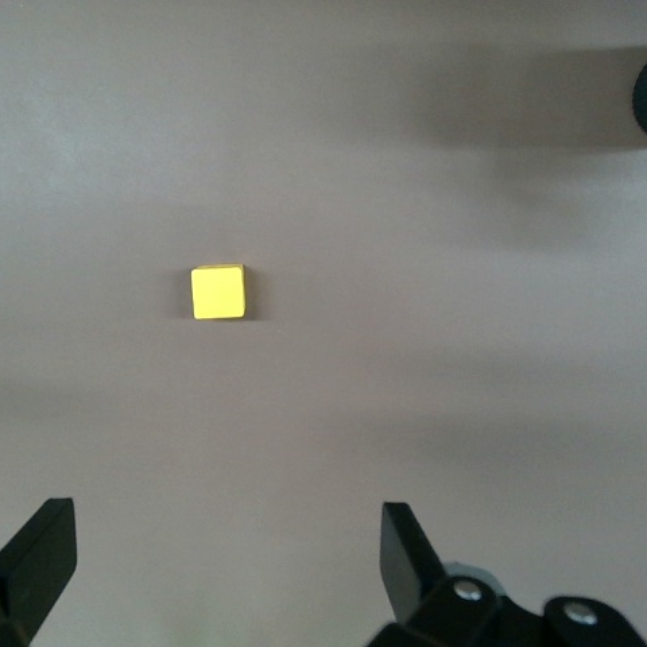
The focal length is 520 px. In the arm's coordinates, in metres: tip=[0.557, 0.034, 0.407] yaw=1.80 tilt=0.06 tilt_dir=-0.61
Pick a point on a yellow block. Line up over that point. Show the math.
Yellow block: pixel (217, 283)
Spot straight below the gripper: (271, 321)
Gap right in the image ≈ -0.050 m
Gap up in the image ≈ 0.045 m
Image right, in the arm's axes = (cos(yaw), sin(yaw)) = (cos(1.80), sin(1.80)) = (-0.227, 0.974)
Image up, in the arm's axes = (-sin(yaw), cos(yaw)) = (-0.974, -0.227)
Move = gap right * image right + gap up * image up = -0.050 * (-0.227, 0.974) + 0.045 * (-0.974, -0.227) = (-0.032, -0.059) m
Goal = tip + move = (0.557, 0.034) + (-0.032, -0.059) = (0.525, -0.025) m
Length of the move = sqrt((-0.032)^2 + (-0.059)^2) = 0.067 m
Lined up before moving (within 0.02 m)? 0.067 >= 0.02, so no
